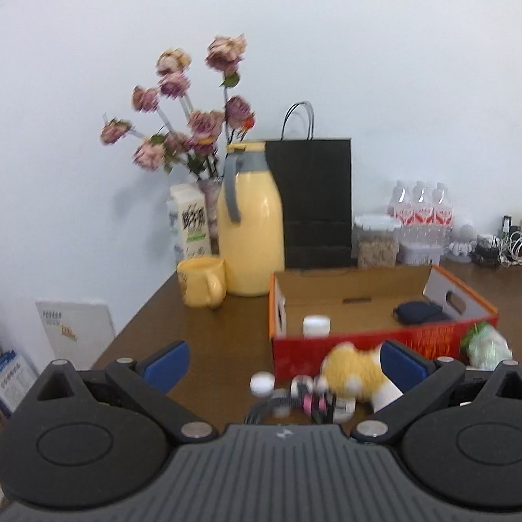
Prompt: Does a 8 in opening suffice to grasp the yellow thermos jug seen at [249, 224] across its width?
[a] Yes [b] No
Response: a

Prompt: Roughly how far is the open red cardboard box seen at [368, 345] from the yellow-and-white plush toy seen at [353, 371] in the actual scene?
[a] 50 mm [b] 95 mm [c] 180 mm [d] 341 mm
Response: a

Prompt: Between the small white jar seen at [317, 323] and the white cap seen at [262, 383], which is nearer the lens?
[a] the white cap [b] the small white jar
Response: a

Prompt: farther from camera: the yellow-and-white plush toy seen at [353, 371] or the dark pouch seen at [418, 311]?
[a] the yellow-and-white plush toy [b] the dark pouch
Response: b

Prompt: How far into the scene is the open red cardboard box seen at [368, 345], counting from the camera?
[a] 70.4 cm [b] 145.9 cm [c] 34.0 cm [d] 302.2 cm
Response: c

